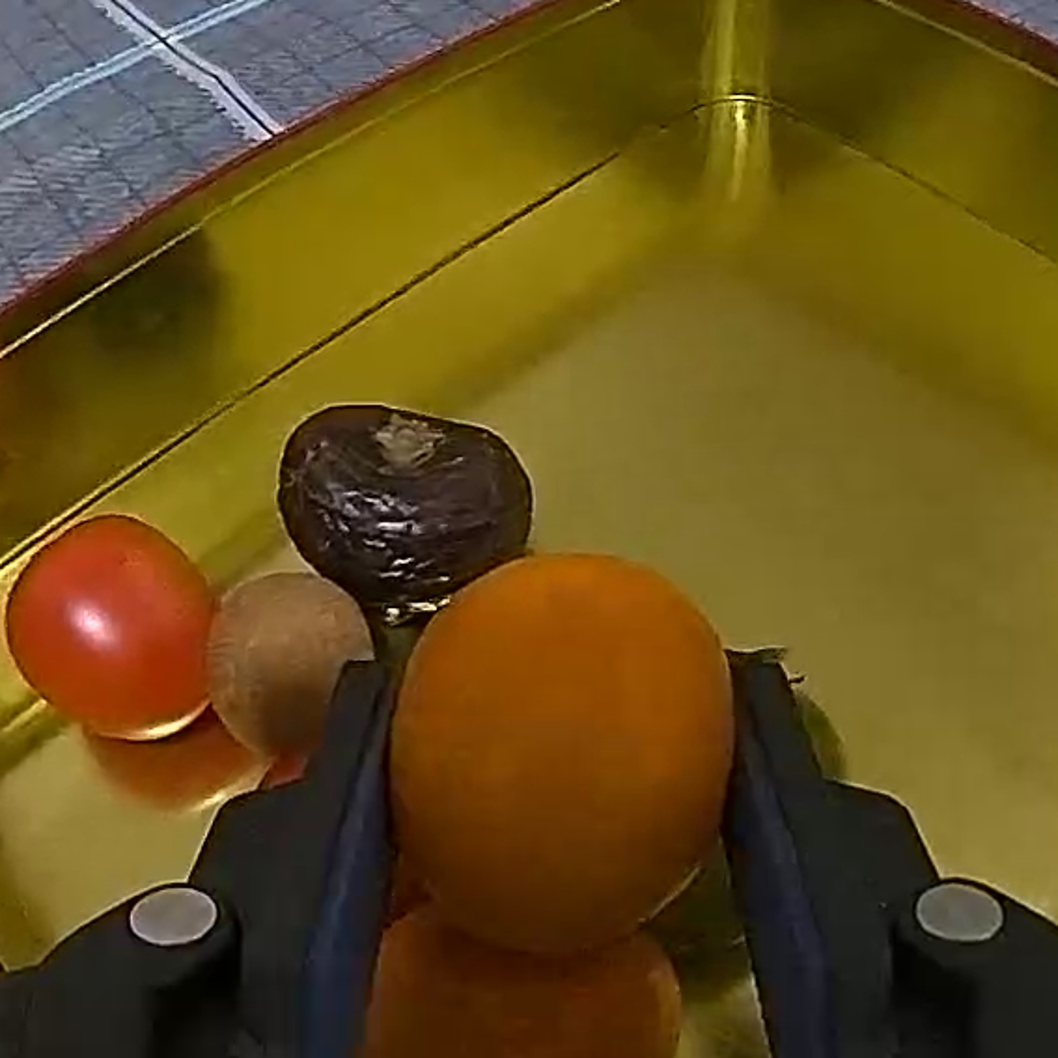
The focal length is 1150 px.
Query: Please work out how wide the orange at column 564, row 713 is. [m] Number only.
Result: 0.031
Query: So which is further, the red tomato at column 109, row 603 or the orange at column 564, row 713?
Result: red tomato
